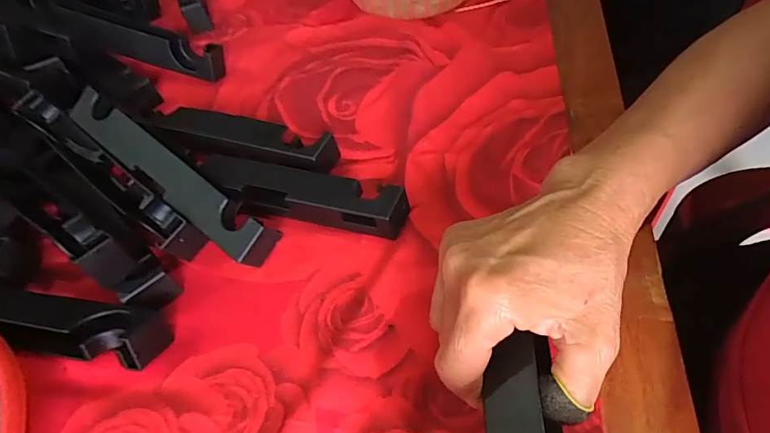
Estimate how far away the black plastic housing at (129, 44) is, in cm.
44.3
